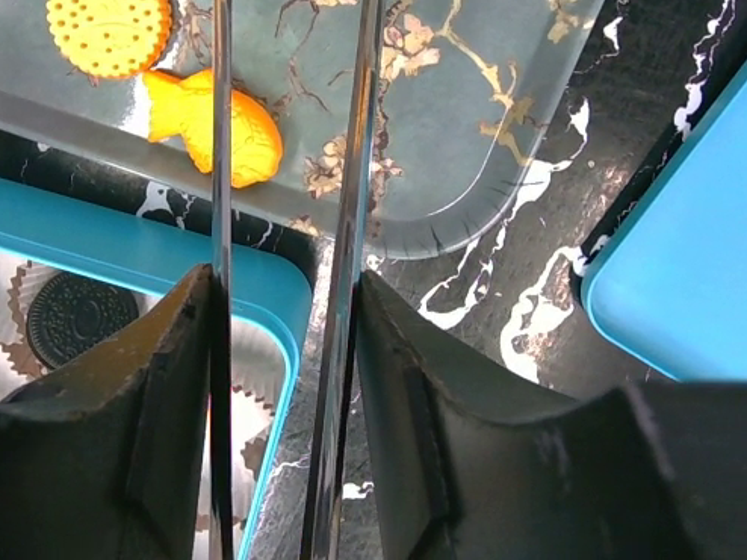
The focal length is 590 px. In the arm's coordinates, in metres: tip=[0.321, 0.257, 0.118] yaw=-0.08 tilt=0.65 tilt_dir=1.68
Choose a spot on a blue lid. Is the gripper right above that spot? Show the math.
Blue lid: pixel (675, 288)
Spot straight below the gripper: (323, 194)
Offset right in the image ≈ 0.144 m
Offset up in the image ≈ -0.037 m
Image right, in the arm's axes = (cos(yaw), sin(yaw)) = (cos(-0.08), sin(-0.08)) = (0.997, -0.080)
Image up, in the arm's axes = (-sin(yaw), cos(yaw)) = (0.080, 0.997)
Move = offset right * image right + offset up * image up = 0.144 * (0.997, -0.080) + (-0.037) * (0.080, 0.997) = (0.141, -0.048) m
Target = tip + move = (0.321, 0.257) + (0.141, -0.048) = (0.462, 0.209) m
Distance to move = sqrt(0.141^2 + (-0.048)^2) = 0.149 m
Lined up (within 0.02 m)? 0.149 >= 0.02, so no
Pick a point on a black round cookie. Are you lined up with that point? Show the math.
Black round cookie: pixel (77, 311)
Spot straight below the gripper: (323, 194)
Offset right in the image ≈ -0.104 m
Offset up in the image ≈ -0.049 m
Image right, in the arm's axes = (cos(yaw), sin(yaw)) = (cos(-0.08), sin(-0.08)) = (0.997, -0.080)
Image up, in the arm's axes = (-sin(yaw), cos(yaw)) = (0.080, 0.997)
Move = offset right * image right + offset up * image up = -0.104 * (0.997, -0.080) + (-0.049) * (0.080, 0.997) = (-0.108, -0.041) m
Target = tip + move = (0.321, 0.257) + (-0.108, -0.041) = (0.213, 0.216) m
Distance to move = sqrt((-0.108)^2 + (-0.041)^2) = 0.116 m
Lined up (within 0.02 m)? 0.116 >= 0.02, so no
